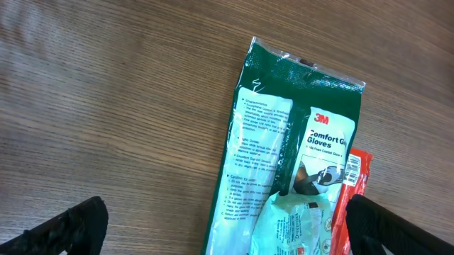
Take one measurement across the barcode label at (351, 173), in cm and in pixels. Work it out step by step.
Real size: about 3.0 cm
Opposite edges: (350, 185), (355, 156)
Apparent size = sqrt((355 - 350)^2 + (185 - 156)^2) = 29 px
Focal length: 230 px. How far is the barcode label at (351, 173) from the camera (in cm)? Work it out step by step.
Distance = focal length * real size / apparent size = 230 * 3.0 / 29 = 23.8 cm
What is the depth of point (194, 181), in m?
0.204
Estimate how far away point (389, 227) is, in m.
0.067
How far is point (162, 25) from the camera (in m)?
0.194
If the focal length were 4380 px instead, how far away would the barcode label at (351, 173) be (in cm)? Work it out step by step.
Distance = focal length * real size / apparent size = 4380 * 3.0 / 29 = 453.1 cm
